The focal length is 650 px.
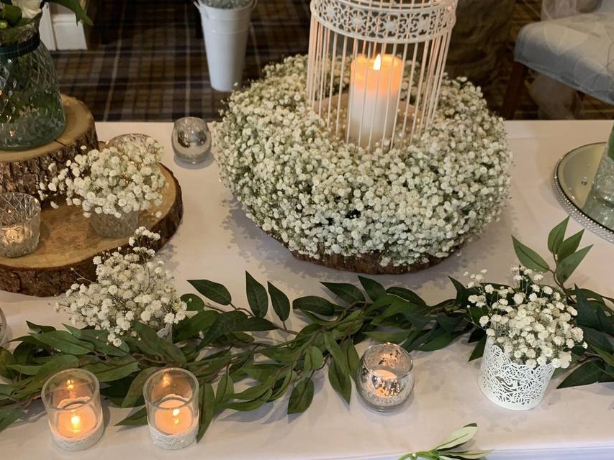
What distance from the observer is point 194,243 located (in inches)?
46.6

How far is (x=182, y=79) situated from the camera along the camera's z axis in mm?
3001

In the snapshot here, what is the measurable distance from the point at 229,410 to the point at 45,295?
0.38 meters

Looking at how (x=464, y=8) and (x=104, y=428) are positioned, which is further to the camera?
(x=464, y=8)

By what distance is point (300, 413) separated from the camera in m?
0.89

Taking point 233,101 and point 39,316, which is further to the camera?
point 233,101

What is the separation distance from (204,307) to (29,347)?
0.81 feet

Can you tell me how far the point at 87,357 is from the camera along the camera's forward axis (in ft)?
2.89

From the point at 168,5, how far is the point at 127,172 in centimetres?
295

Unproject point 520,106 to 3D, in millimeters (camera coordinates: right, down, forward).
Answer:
(922, -532, 2836)

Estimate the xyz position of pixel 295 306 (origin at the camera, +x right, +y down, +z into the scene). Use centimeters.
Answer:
(-2, 12, 100)

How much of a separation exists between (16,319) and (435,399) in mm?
640

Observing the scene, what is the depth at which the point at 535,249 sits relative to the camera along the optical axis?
1.20m

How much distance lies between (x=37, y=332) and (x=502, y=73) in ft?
8.78

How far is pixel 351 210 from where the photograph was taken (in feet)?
3.30

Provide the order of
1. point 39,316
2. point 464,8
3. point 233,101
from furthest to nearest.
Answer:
1. point 464,8
2. point 233,101
3. point 39,316

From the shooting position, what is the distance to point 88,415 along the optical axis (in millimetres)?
824

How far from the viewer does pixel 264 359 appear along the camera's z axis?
96 cm

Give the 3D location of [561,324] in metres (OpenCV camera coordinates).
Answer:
(0.32, 0.12, 0.83)

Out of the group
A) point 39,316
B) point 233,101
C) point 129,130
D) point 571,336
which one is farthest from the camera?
point 129,130

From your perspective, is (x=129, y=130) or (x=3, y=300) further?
(x=129, y=130)

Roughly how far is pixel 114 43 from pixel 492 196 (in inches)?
106

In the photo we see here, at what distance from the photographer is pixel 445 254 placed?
108cm
